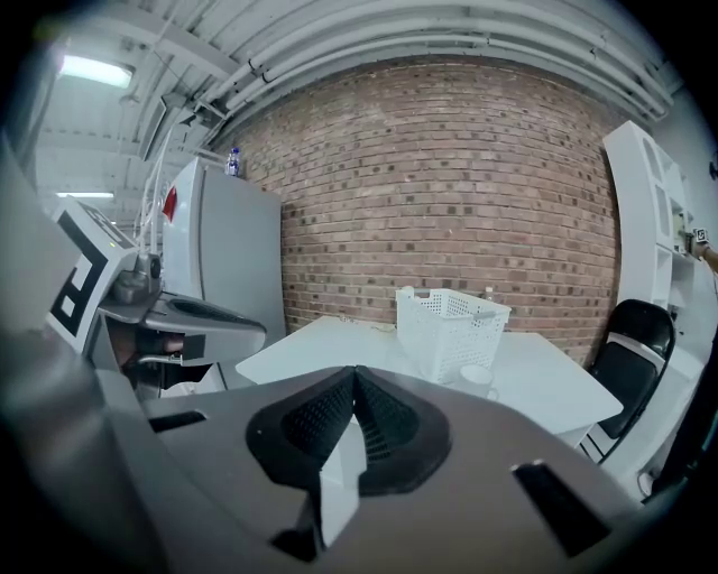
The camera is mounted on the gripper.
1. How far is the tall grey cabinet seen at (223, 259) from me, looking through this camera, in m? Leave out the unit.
0.637
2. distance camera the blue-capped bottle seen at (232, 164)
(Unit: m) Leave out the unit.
0.640
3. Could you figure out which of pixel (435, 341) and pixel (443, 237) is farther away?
pixel (443, 237)
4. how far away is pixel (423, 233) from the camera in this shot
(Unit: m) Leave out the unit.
0.767
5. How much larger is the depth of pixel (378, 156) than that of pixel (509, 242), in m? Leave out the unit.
0.141
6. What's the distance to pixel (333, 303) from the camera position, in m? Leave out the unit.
0.986
